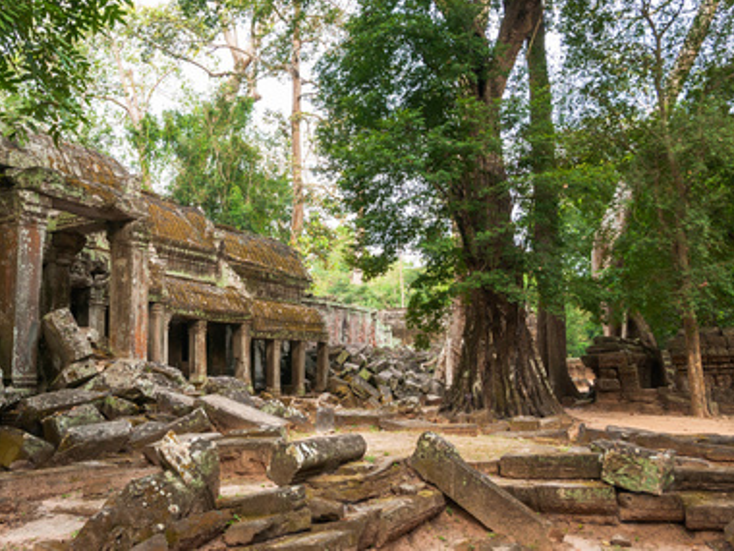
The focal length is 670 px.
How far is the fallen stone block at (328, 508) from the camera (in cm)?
479.7
